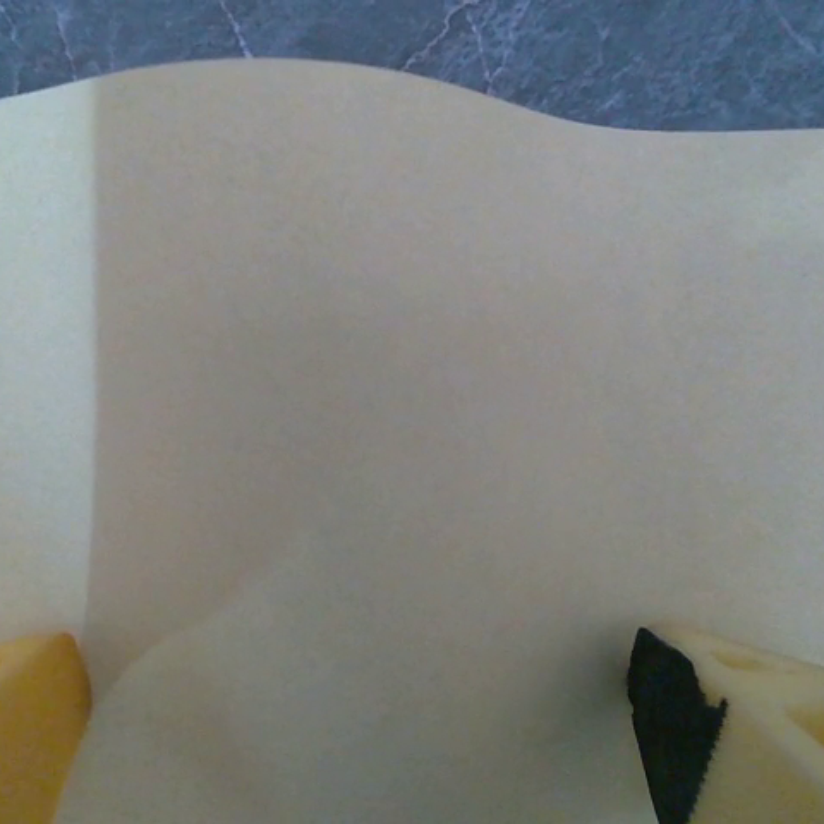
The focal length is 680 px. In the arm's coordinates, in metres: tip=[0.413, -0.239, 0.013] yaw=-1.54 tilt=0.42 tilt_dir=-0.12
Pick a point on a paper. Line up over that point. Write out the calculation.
Paper: at (459, 387)
Where the gripper would land: (358, 661)
Gap right in the picture ≈ 0.014 m
Gap up in the picture ≈ 0.038 m
Picture right, in the arm's axes = (cos(yaw), sin(yaw)) = (cos(-1.54), sin(-1.54)) = (0.031, -1.000)
Picture up, in the arm's axes = (-sin(yaw), cos(yaw)) = (1.000, 0.031)
Move = gap right · picture right + gap up · picture up = 0.014 · (0.031, -1.000) + 0.038 · (1.000, 0.031) = (0.038, -0.013) m
Target = tip + move = (0.413, -0.239) + (0.038, -0.013) = (0.451, -0.252) m
Distance to move = √(0.038² + (-0.013)²) = 0.040 m
Already lined up (within 0.02 m)? 0.040 ≥ 0.02, so no
